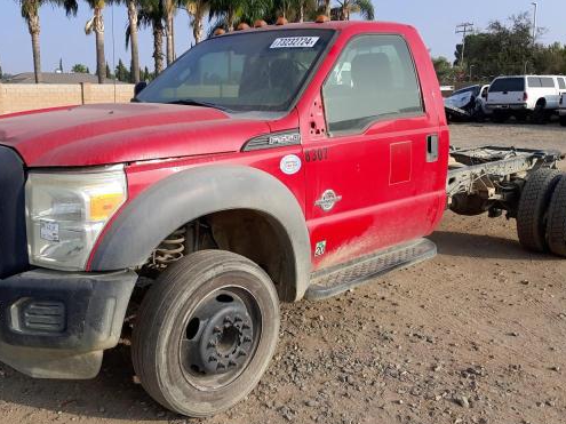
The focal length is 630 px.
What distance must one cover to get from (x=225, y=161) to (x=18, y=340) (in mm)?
1229

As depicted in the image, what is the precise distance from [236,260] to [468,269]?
3.12m

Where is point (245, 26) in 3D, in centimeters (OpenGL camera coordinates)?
(-28, 136, -459)

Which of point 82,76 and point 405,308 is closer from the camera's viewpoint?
point 405,308

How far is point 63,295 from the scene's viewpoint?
2.57 m

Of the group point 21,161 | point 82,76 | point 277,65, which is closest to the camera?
point 21,161

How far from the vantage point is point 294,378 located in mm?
3499

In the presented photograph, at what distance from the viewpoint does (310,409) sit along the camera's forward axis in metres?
3.19

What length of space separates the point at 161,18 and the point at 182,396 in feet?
112

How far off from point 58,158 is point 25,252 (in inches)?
17.0

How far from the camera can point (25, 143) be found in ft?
8.85

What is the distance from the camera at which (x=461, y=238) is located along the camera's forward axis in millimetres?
6632

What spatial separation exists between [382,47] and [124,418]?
2.77 m

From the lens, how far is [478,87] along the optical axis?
26.3 metres

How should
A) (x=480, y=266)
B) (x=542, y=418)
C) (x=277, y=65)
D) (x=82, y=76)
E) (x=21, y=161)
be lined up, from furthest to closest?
1. (x=82, y=76)
2. (x=480, y=266)
3. (x=277, y=65)
4. (x=542, y=418)
5. (x=21, y=161)

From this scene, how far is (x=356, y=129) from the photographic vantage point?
3.75 m

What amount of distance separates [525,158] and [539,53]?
48.7m

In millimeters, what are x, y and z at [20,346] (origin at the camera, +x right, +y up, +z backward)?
(-1135, -583, -2670)

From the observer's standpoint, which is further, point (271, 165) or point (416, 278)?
point (416, 278)

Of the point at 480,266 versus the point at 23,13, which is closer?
the point at 480,266

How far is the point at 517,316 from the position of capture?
14.7 ft

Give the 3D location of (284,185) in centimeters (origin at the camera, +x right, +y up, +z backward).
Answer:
(1, 14, -326)

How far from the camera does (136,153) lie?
2.71m
